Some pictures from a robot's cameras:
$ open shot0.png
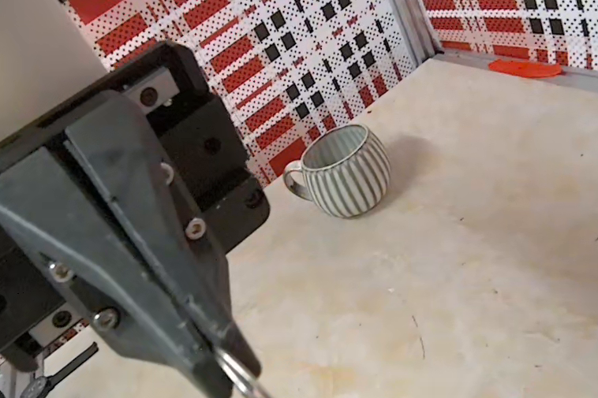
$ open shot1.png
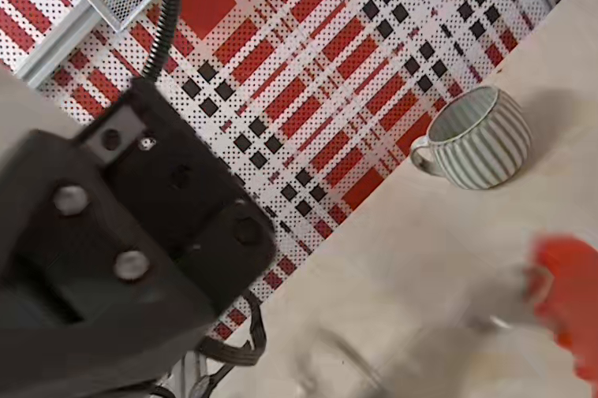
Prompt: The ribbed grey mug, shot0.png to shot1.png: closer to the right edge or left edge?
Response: right edge

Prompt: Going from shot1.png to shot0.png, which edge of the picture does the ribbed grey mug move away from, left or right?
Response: right

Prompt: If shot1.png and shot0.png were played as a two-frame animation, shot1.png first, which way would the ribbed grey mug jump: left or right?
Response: left

